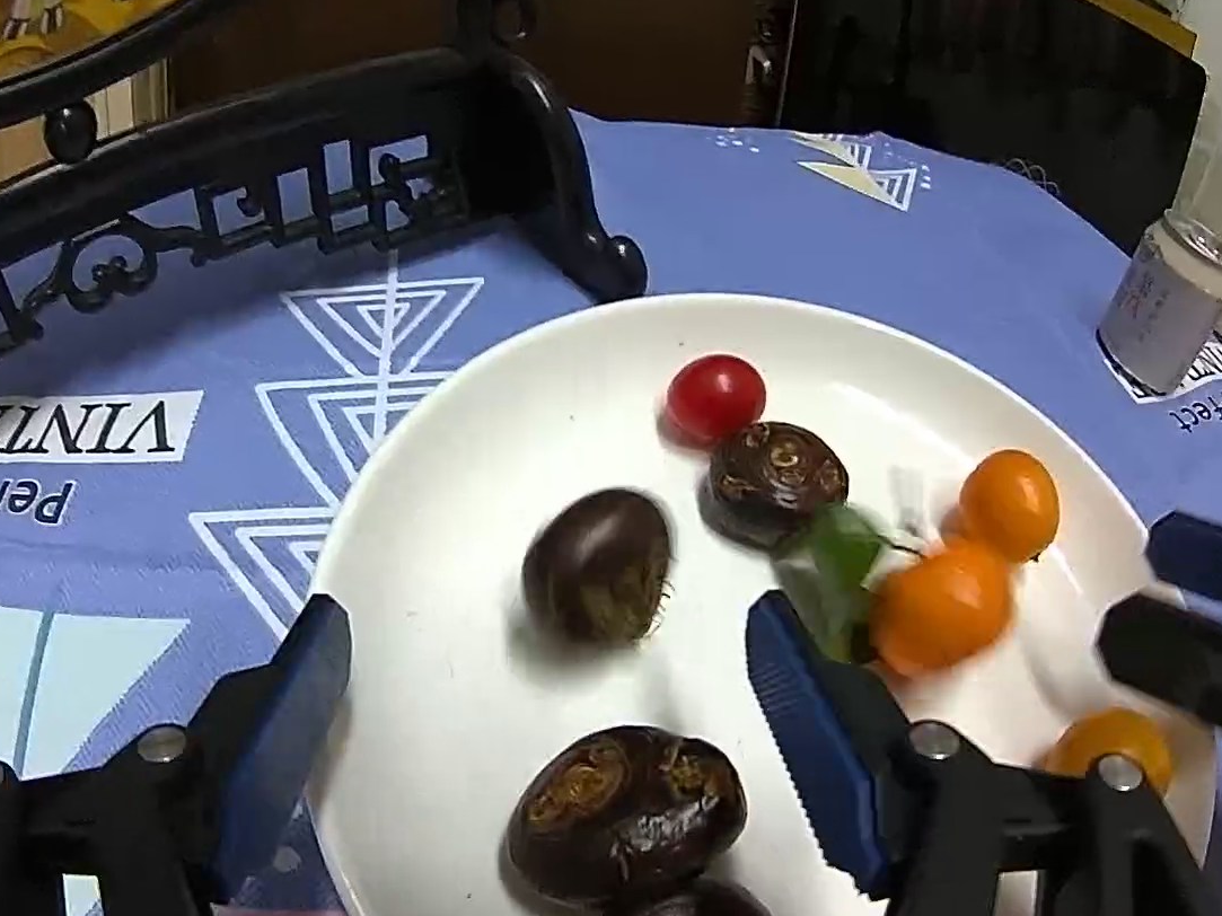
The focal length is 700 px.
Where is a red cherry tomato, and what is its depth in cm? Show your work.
Position in the image: (715, 394)
Edge pixels: (668, 422), (758, 373)
Apparent size = √((758 - 668)² + (422 - 373)²) = 102 px
Physical size ≈ 3.2 cm
Distance from the camera = focal length × physical size / apparent size = 700 × 3.2 / 102 = 22.0 cm
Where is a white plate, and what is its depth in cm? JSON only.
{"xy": [464, 704], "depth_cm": 15.4}
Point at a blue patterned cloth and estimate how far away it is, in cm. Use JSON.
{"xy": [113, 526], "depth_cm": 18.8}
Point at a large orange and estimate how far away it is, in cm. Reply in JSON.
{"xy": [947, 607], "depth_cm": 14.1}
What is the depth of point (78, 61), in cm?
15.4
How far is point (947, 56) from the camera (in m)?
0.792
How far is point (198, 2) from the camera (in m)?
0.169
